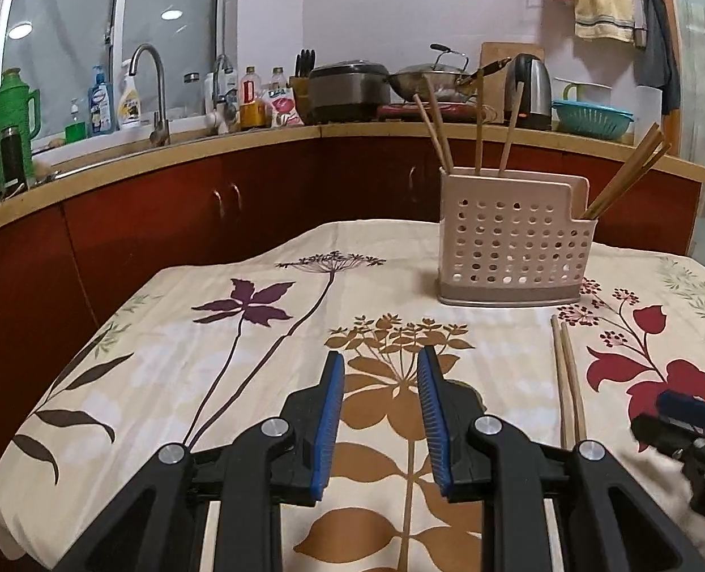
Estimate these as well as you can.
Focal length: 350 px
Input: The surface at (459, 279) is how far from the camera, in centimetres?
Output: The range from the camera to the surface at (459, 279) is 37.0 cm.
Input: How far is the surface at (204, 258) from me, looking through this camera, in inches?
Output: In camera coordinates, the surface at (204, 258) has a depth of 30.8 in.
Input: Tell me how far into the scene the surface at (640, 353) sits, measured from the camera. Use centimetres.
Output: The surface at (640, 353) appears at a camera distance of 26.2 cm.
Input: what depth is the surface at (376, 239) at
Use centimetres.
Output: In this image, the depth of the surface at (376, 239) is roughly 62.9 cm.
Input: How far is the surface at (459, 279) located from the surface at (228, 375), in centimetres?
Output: Going straight from the surface at (459, 279) to the surface at (228, 375) covers 25.9 cm.
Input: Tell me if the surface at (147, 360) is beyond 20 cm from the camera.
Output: yes
